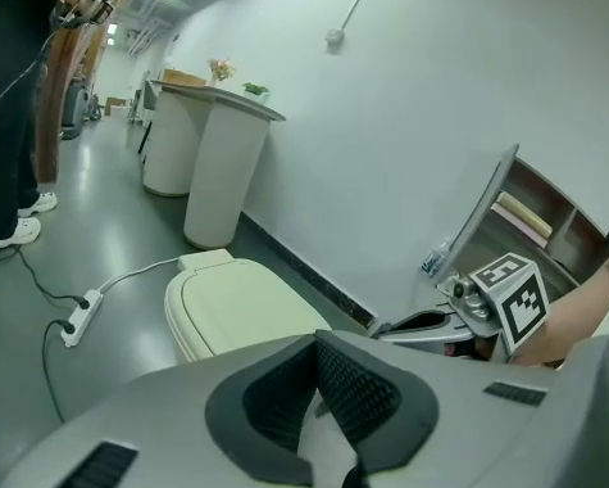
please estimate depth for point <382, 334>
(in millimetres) Close to 205 millimetres.
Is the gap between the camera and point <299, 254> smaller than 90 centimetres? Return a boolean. False
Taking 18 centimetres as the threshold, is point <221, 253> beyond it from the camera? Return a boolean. True
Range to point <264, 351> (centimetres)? 8.5 centimetres.
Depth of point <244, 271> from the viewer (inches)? 15.0 inches from the camera.
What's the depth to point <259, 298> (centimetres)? It's about 33.4 centimetres away.
